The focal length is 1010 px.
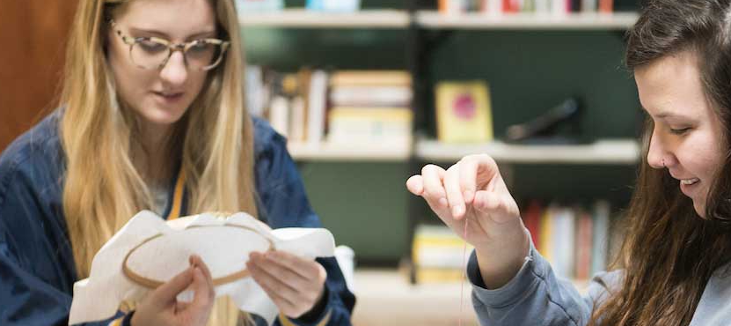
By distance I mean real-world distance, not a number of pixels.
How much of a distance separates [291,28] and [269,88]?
0.39 metres

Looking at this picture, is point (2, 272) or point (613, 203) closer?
point (2, 272)

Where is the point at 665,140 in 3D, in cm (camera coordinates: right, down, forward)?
(33, -2, 111)

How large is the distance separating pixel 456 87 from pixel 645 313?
2752mm

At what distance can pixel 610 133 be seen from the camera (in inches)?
161

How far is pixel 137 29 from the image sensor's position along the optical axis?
1620 mm

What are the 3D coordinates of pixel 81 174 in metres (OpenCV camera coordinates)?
(-0.44, 0.02, 1.59)

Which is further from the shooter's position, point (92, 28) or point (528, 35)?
point (528, 35)

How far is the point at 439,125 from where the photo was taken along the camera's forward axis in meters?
4.03

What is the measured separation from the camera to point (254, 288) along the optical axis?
1.60 metres

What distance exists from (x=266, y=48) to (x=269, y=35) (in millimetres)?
57

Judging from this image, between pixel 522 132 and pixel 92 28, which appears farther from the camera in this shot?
pixel 522 132

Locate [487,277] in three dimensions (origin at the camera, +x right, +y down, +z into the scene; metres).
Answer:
(0.16, 0.15, 1.30)

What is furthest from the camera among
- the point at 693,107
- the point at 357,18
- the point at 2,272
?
the point at 357,18

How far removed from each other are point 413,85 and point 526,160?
525 millimetres

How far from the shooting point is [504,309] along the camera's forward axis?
1.29m

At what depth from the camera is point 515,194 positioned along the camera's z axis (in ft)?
13.7

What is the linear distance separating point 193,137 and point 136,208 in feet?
0.53

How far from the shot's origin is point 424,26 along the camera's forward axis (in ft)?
12.6

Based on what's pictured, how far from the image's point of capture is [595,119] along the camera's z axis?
4.09m

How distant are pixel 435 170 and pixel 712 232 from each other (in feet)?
1.14

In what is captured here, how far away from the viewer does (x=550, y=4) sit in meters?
3.78

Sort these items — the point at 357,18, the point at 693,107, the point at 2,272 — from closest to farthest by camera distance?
the point at 693,107 → the point at 2,272 → the point at 357,18
